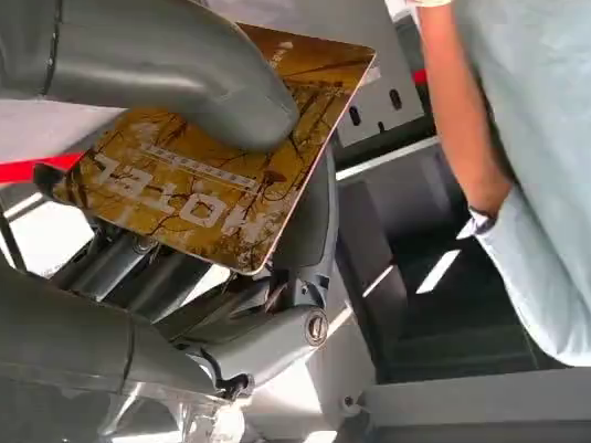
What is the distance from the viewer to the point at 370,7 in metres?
1.128

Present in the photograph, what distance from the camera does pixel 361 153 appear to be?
1133 mm

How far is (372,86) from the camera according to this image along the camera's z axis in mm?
1133

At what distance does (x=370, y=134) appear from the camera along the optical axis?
3.708 feet

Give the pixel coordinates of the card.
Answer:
[212,179]

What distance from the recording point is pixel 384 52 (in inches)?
44.22

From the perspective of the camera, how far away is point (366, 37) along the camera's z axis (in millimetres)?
1134

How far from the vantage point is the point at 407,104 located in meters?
1.108

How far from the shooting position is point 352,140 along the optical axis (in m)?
1.144
